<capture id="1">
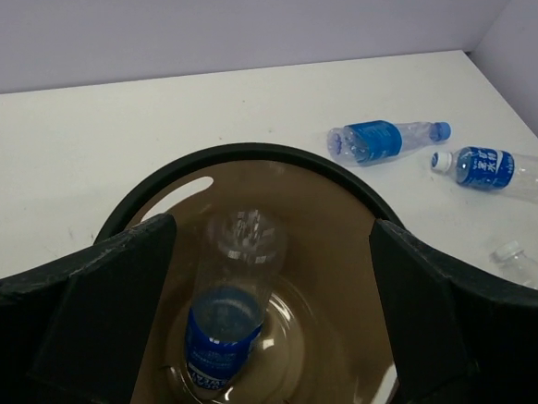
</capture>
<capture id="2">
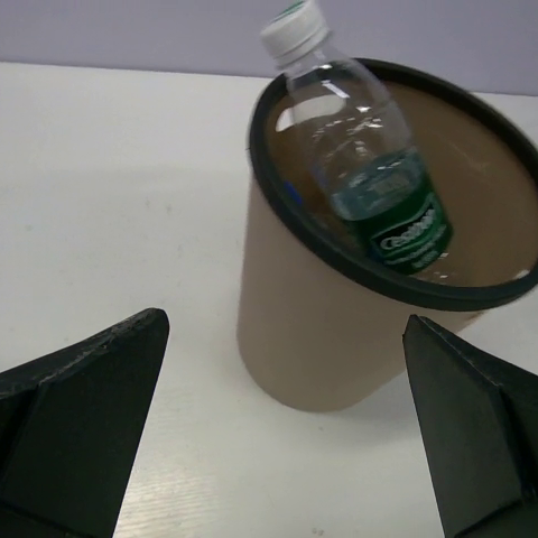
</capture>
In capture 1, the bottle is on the right.
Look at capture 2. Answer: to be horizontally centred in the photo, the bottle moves left.
